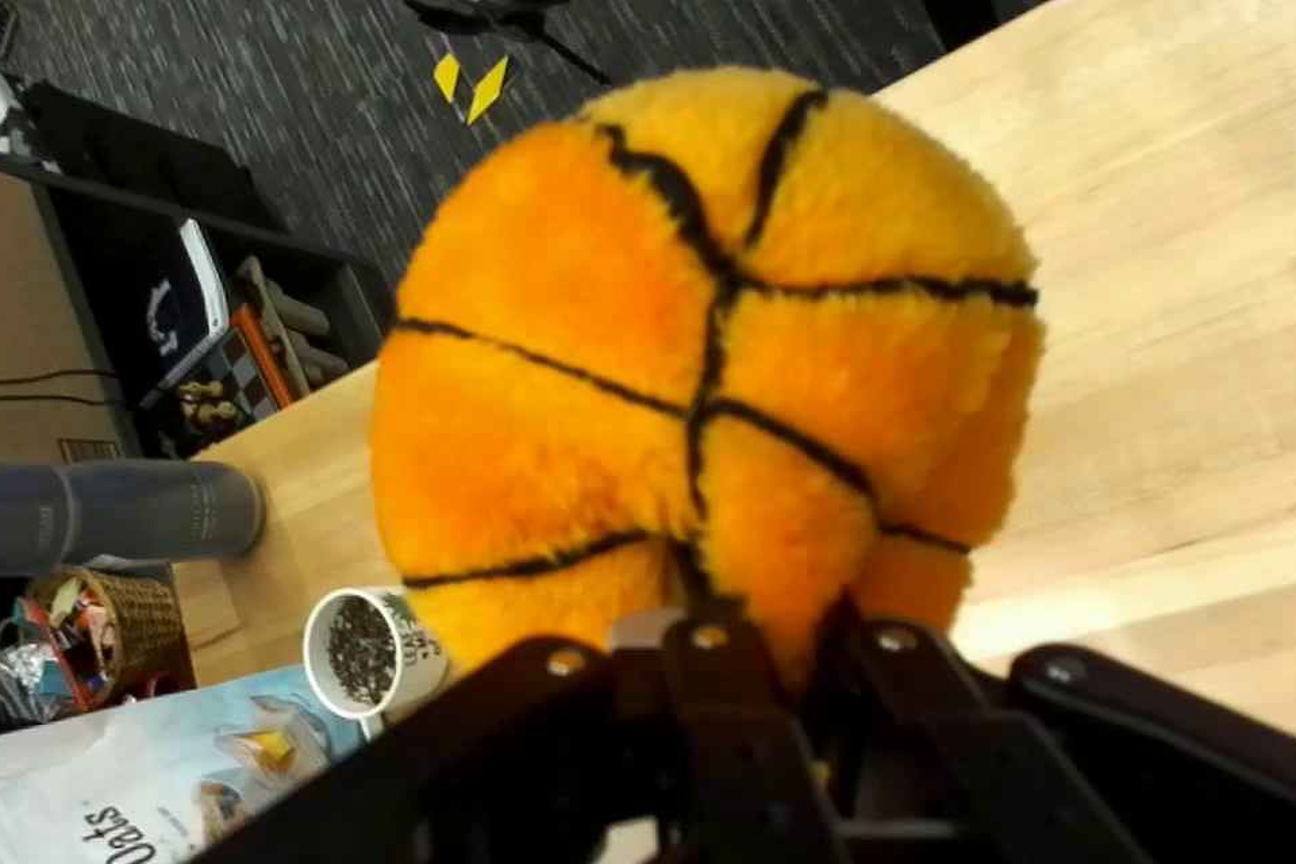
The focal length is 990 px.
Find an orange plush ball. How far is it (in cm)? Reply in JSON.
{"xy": [710, 360], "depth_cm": 13.5}
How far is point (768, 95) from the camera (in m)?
0.140
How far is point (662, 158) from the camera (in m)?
0.137
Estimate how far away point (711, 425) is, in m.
0.136
